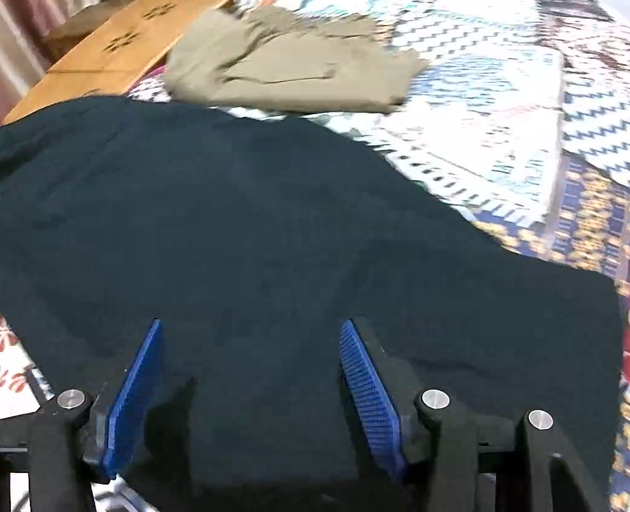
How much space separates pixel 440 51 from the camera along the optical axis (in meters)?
0.41

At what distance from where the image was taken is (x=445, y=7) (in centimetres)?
45.8

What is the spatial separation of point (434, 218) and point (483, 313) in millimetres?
66

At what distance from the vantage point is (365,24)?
416mm

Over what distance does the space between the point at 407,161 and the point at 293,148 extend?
0.10 metres

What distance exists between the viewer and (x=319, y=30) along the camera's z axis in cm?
41.7

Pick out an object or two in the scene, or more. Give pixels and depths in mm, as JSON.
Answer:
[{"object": "pants", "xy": [261, 244], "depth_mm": 206}]

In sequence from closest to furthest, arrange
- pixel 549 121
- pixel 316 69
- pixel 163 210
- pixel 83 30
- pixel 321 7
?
pixel 163 210 < pixel 549 121 < pixel 316 69 < pixel 321 7 < pixel 83 30

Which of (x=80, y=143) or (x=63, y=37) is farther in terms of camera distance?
(x=63, y=37)

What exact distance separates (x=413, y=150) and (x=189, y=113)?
19.0 cm

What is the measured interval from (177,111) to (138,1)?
2.557 ft

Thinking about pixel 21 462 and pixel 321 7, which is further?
pixel 321 7

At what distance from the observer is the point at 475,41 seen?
1.342 ft

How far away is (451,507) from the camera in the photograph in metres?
0.05

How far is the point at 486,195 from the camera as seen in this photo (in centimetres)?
27.7

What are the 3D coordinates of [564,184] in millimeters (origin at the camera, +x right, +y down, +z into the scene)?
(220, -56, 270)

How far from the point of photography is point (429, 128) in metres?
0.30

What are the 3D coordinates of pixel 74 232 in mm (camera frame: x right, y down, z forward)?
(-157, -14, 209)
